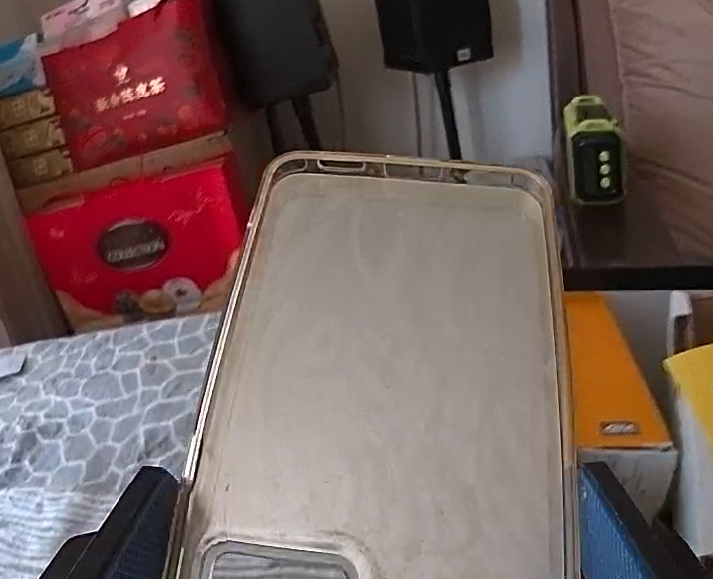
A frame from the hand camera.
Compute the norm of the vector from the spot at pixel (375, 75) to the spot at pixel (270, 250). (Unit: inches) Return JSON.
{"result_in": 42.3}
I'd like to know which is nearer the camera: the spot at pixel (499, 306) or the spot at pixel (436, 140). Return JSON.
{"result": "spot at pixel (499, 306)"}
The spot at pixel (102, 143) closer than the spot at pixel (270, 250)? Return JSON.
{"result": false}
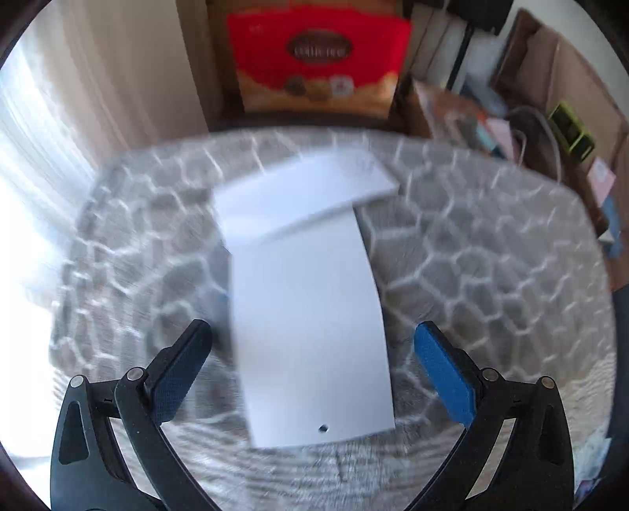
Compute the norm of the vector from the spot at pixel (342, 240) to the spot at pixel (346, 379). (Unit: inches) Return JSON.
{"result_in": 2.5}
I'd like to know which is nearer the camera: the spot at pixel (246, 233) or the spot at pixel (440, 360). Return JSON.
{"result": "spot at pixel (440, 360)"}
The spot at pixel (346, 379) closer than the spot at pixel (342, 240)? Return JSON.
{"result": true}
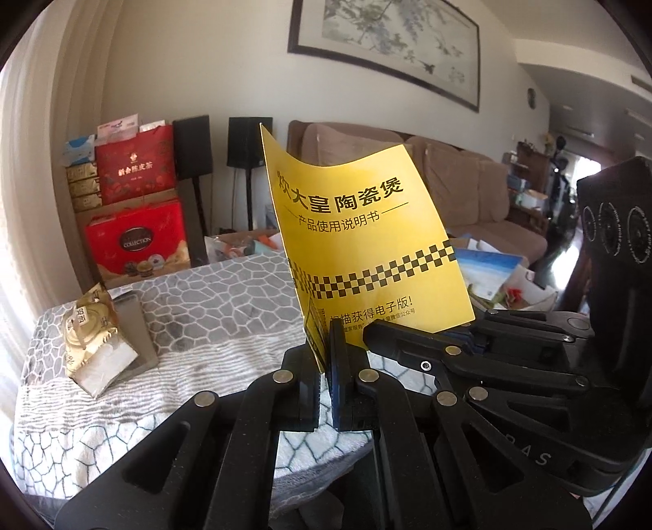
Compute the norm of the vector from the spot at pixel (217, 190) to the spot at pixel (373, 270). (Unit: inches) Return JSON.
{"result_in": 43.8}
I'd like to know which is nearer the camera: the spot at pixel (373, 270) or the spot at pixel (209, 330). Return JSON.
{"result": "spot at pixel (373, 270)"}
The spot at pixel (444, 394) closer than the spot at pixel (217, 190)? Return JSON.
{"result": true}
